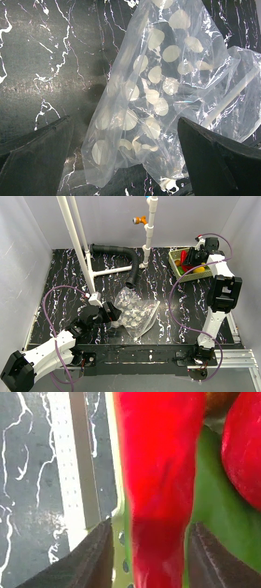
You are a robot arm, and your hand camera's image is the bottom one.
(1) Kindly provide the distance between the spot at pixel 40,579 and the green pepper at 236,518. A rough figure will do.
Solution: Around 11 centimeters.
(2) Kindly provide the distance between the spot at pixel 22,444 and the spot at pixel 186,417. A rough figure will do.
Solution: Around 20 centimeters.
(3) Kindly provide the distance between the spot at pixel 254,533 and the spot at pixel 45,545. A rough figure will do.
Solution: Around 18 centimeters.
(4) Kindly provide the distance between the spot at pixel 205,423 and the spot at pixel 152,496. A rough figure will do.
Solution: Around 10 centimeters.
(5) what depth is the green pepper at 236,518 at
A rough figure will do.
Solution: Around 17 centimeters.
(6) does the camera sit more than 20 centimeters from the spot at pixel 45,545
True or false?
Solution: True.
